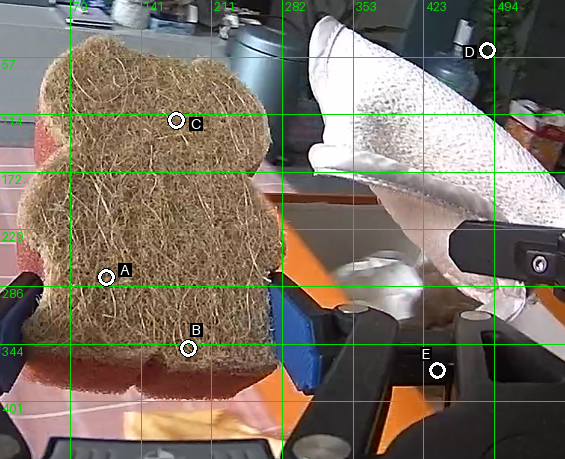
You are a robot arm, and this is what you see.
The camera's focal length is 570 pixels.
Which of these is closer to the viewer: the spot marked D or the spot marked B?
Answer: The closer one is the spot marked B.
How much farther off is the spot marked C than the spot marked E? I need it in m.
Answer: Something like 0.063m.
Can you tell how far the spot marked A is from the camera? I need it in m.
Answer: Depth: 0.120m.
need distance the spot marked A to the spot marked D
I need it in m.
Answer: Best guess: 2.764m.
